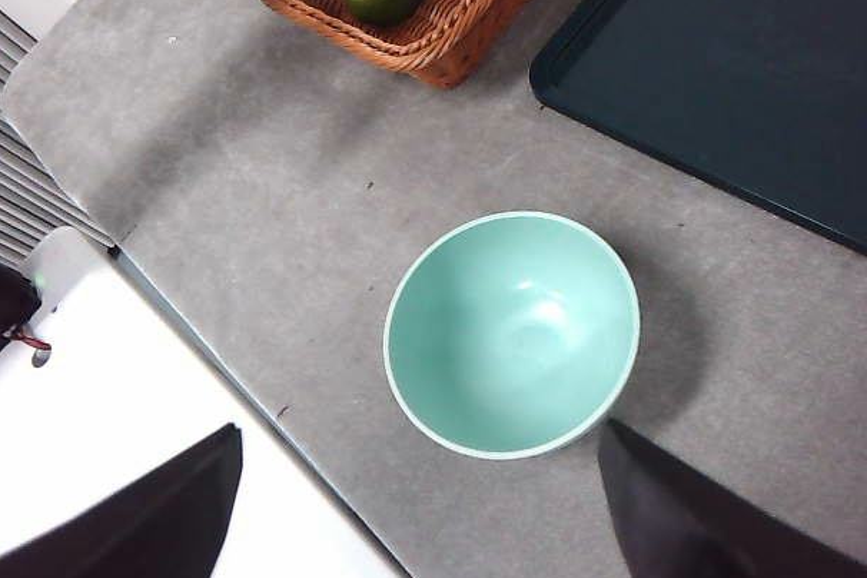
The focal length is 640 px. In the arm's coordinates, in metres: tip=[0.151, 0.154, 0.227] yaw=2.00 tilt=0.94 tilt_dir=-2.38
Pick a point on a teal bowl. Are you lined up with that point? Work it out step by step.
Teal bowl: pixel (512, 332)
Spot straight below the gripper: (612, 558)
Gap right in the picture ≈ -0.035 m
Gap up in the picture ≈ 0.113 m
Picture right, in the arm's axes = (cos(yaw), sin(yaw)) = (cos(2.00), sin(2.00)) = (-0.416, 0.909)
Picture up, in the arm's axes = (-sin(yaw), cos(yaw)) = (-0.909, -0.416)
Move = gap right × picture right + gap up × picture up = -0.035 × (-0.416, 0.909) + 0.113 × (-0.909, -0.416) = (-0.088, -0.079) m
New position = tip + move = (0.151, 0.154) + (-0.088, -0.079) = (0.063, 0.075) m
Length of the move = √((-0.088)² + (-0.079)²) = 0.118 m
Lined up (within 0.02 m)? 0.118 ≥ 0.02, so no
